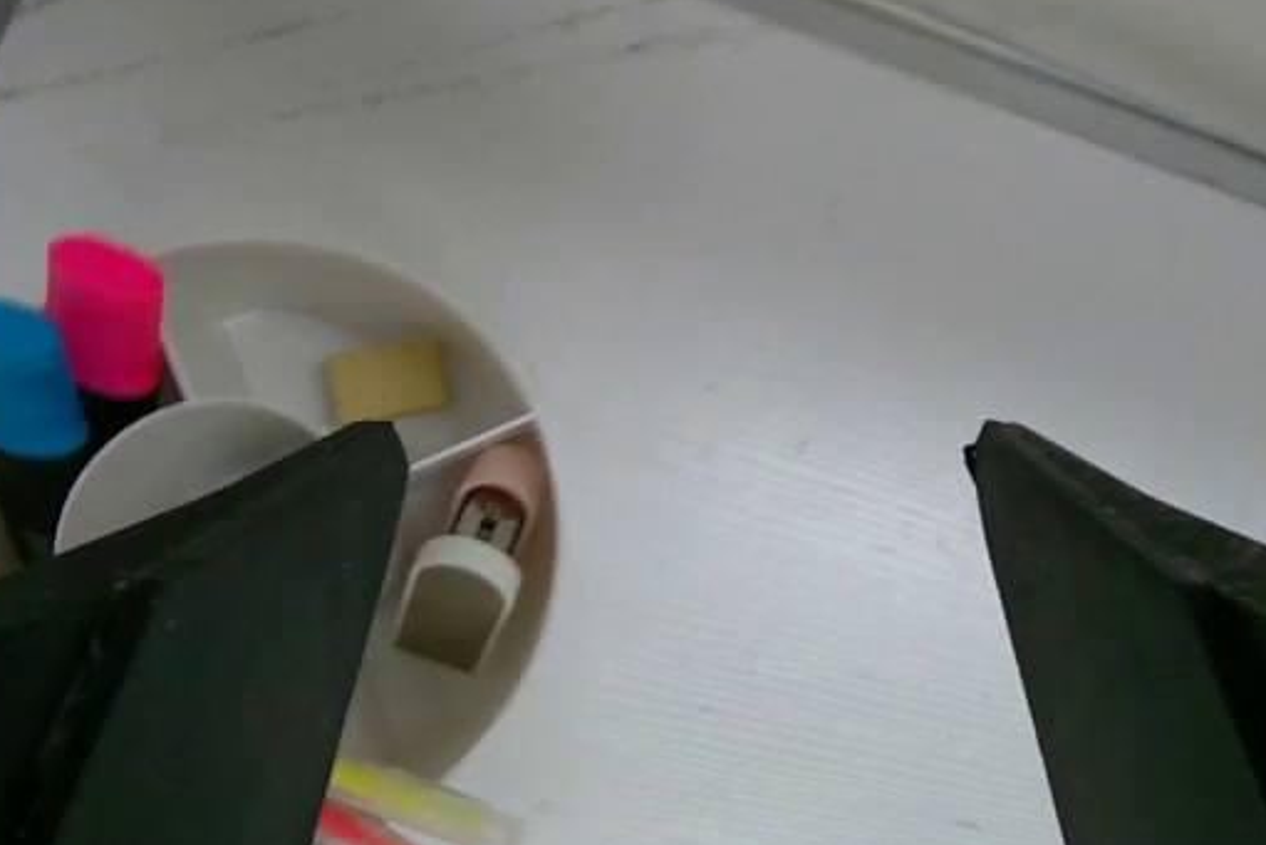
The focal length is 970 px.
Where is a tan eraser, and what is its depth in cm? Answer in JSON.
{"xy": [385, 382], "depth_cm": 30.0}
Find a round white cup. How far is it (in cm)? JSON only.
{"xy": [192, 447], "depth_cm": 21.5}
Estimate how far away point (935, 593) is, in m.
0.356
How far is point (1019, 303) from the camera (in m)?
0.384
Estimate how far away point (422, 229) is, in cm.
34.1
